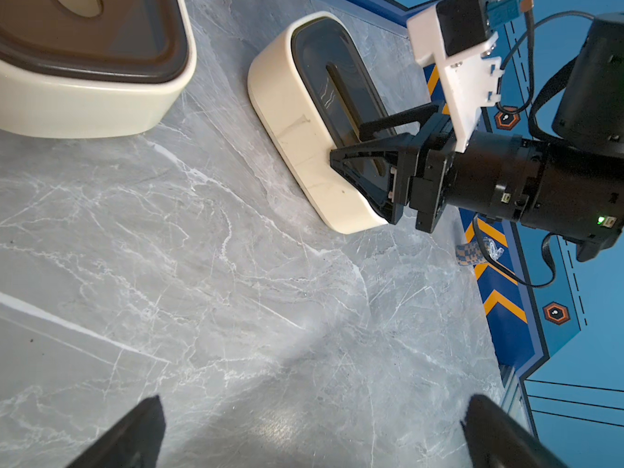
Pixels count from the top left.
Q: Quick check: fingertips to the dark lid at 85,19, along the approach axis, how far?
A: about 12.9 cm
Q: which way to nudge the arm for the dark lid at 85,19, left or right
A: left
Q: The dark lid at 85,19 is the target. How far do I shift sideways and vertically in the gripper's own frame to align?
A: 11.9 cm left; 10.7 cm up
